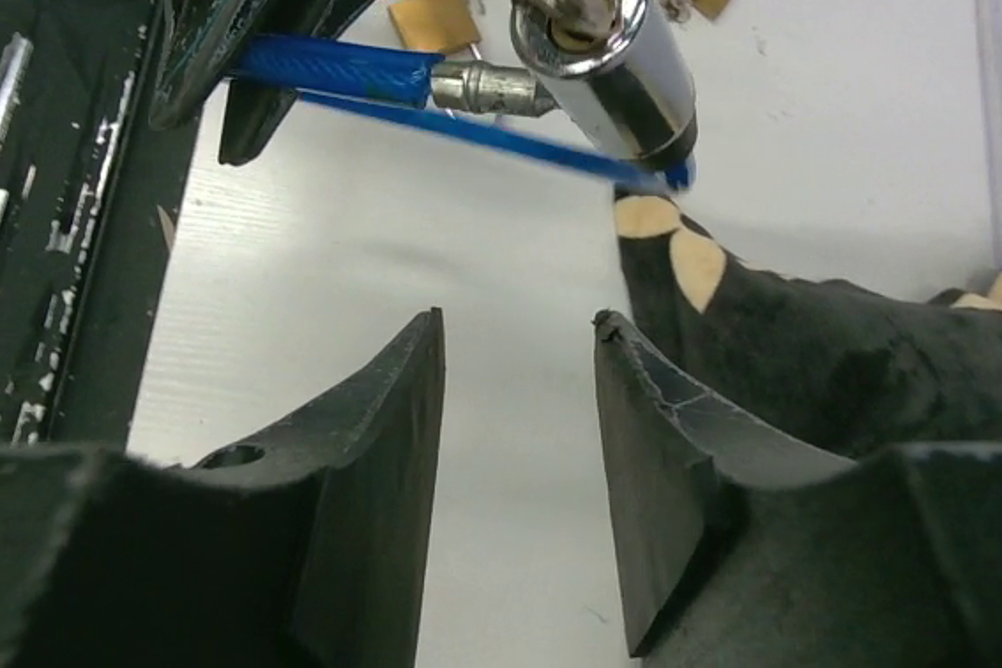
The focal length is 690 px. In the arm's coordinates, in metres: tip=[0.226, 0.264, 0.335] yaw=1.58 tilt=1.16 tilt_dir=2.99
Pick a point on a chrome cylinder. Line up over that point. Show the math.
Chrome cylinder: at (622, 85)
Spot straight below the gripper: (357, 384)
Error right in the picture ≈ 0.002 m
Error up in the picture ≈ 0.035 m
Picture right, in the arm's axes = (cos(yaw), sin(yaw)) = (cos(1.58), sin(1.58)) = (-0.009, 1.000)
Picture up, in the arm's axes = (-sin(yaw), cos(yaw)) = (-1.000, -0.009)
Move = error right * picture right + error up * picture up = 0.002 * (-0.009, 1.000) + 0.035 * (-1.000, -0.009) = (-0.035, 0.002) m
New position = tip + move = (0.226, 0.264) + (-0.035, 0.002) = (0.191, 0.266) m
Distance to move = sqrt((-0.035)^2 + 0.002^2) = 0.035 m
Lined up before moving (within 0.02 m)? 0.035 >= 0.02, so no
